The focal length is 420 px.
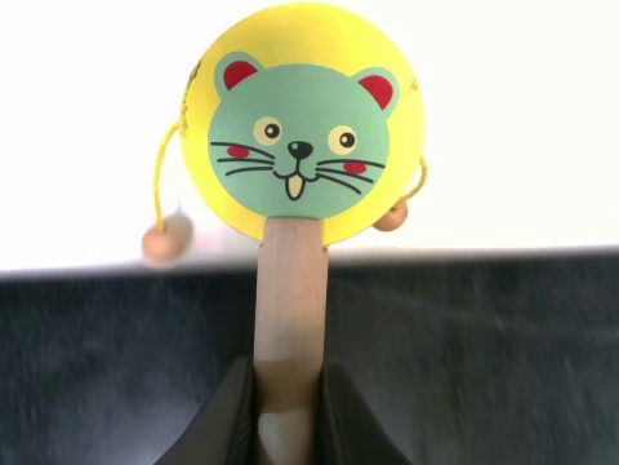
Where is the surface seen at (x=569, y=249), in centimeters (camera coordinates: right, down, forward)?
(14.7, 1.0, 24.6)

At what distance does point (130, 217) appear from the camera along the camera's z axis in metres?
0.210

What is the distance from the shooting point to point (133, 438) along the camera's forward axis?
0.630 ft

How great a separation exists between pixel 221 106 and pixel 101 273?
0.156m

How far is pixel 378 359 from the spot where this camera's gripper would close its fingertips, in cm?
12.9

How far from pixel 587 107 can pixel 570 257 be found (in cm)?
9.4

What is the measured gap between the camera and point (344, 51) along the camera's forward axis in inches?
3.46

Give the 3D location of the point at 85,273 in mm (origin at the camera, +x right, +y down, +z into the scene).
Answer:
(-113, 20, 206)

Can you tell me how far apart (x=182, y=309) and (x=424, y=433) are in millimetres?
136

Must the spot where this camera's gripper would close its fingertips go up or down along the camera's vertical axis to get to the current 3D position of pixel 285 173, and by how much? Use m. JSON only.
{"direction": "up", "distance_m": 0.043}

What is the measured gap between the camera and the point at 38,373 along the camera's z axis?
0.631 feet

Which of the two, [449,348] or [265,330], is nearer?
[265,330]

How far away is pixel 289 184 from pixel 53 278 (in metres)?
0.172

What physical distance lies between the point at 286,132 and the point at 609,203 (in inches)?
9.74

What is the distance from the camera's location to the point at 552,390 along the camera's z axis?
0.226 m

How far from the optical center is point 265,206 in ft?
0.287

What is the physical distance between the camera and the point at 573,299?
0.240 meters

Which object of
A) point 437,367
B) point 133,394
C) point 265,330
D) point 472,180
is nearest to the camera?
point 265,330

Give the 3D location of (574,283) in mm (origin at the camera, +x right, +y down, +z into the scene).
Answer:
(147, 28, 242)

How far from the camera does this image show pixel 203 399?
0.658 feet

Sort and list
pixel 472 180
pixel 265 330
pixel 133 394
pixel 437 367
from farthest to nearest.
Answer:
pixel 472 180 → pixel 437 367 → pixel 133 394 → pixel 265 330

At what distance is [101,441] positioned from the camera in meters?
0.190

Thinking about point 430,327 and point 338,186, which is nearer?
point 338,186

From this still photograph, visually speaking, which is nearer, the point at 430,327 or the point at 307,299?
the point at 307,299

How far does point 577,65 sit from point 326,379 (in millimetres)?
276

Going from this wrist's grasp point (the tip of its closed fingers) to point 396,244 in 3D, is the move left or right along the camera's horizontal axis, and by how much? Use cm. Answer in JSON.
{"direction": "right", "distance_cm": 5.2}

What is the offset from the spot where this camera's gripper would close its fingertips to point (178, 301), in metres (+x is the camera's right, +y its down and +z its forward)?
(-0.061, 0.003, 0.110)
